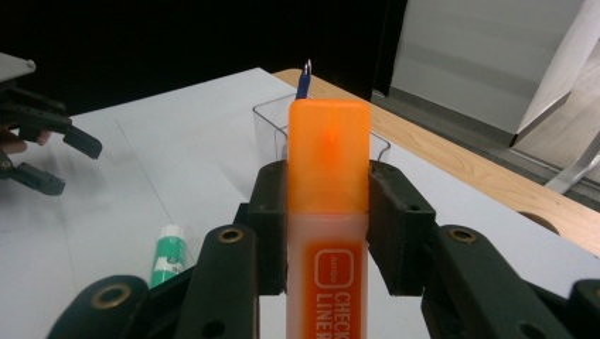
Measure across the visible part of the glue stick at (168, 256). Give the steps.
Physical size: about 2.3 cm
Endpoints: (156, 255), (184, 259)
Apparent size = sqrt((184 - 156)^2 + (259 - 255)^2) = 28 px
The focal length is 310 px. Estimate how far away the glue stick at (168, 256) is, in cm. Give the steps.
Distance = focal length * physical size / apparent size = 310 * 2.3 / 28 = 25.5 cm
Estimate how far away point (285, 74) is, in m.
0.68
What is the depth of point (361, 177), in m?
0.10
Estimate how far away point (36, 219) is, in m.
0.32
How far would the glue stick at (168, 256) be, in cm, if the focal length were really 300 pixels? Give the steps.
Distance = focal length * physical size / apparent size = 300 * 2.3 / 28 = 24.6 cm
